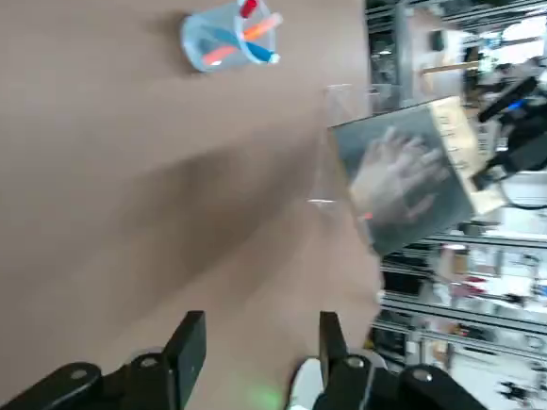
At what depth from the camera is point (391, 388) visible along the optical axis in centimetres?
10.1

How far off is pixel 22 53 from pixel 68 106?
59 mm

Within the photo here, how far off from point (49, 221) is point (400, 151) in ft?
1.421

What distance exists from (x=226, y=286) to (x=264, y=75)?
0.398 m

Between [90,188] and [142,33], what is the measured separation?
0.211m

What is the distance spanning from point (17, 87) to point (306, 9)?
668 millimetres

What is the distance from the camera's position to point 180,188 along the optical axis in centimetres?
53.2

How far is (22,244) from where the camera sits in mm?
360

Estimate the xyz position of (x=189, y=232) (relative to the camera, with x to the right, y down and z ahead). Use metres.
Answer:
(-0.126, 0.041, 0.550)

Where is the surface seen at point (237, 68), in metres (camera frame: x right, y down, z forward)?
(-0.062, -0.235, 0.632)

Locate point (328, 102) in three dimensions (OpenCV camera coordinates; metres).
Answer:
(0.145, -0.269, 0.957)

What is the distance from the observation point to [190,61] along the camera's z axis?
540 millimetres

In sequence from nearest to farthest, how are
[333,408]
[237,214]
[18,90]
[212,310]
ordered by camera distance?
[333,408], [18,90], [212,310], [237,214]

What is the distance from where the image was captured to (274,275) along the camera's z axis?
761mm

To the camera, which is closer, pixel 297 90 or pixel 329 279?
pixel 297 90

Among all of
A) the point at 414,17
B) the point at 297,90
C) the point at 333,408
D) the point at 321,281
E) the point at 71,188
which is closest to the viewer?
the point at 333,408

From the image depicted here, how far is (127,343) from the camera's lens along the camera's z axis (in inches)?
18.29

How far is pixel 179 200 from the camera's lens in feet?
1.743

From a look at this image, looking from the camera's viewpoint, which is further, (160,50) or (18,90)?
(160,50)

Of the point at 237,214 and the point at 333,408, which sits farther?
the point at 237,214

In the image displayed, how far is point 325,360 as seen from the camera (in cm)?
12.0

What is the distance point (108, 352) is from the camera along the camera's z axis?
0.442 meters

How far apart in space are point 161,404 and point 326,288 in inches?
37.19
